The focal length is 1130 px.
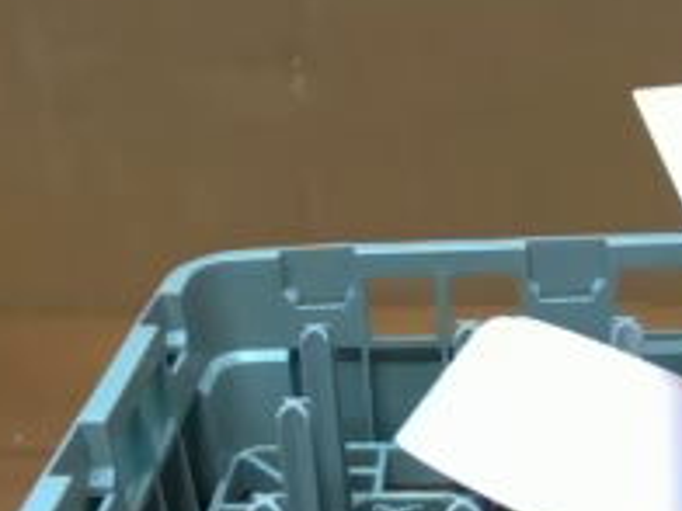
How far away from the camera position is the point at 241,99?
0.611m

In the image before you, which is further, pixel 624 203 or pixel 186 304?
pixel 624 203

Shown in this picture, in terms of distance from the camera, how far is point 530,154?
0.595 m

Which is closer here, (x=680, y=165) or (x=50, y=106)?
(x=680, y=165)

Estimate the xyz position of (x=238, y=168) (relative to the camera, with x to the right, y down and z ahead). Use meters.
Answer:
(-0.056, -0.047, 0.624)

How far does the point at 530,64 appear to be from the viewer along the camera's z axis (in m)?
0.580

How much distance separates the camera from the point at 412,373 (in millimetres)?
447

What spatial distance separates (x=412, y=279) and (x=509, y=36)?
17.5cm

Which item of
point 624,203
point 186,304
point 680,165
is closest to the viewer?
point 680,165

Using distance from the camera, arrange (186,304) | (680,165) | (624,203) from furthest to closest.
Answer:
(624,203)
(186,304)
(680,165)

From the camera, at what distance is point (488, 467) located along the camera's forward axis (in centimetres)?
28.4

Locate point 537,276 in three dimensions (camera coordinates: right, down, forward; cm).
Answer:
(7.5, 0.8, 43.4)

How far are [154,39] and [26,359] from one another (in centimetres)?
18.7

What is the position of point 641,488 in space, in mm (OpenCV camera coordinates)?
(74, 57, 274)

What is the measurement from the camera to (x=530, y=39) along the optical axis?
1.889 feet

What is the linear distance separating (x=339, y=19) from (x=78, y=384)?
0.758 feet

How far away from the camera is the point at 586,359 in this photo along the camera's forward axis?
292mm

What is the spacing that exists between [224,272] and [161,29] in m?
0.214

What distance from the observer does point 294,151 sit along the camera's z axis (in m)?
0.616

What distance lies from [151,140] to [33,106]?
0.070 meters

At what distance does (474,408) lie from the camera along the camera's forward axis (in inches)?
11.73

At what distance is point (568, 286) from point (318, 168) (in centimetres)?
21.5
